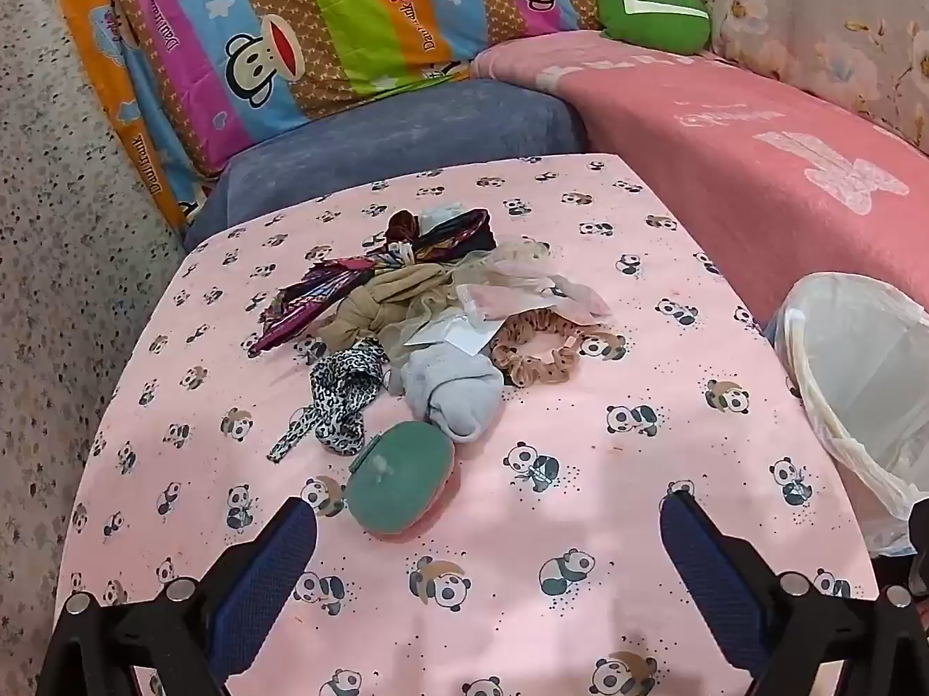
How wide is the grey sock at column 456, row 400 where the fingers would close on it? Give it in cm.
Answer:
7.1
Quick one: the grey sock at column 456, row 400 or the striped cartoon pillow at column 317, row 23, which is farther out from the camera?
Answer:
striped cartoon pillow
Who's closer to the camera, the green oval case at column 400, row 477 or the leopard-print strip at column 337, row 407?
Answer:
green oval case
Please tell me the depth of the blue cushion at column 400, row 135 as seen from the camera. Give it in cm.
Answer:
72.1
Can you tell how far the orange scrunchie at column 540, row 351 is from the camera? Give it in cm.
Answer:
32.5
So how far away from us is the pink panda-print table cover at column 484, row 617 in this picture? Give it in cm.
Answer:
21.1
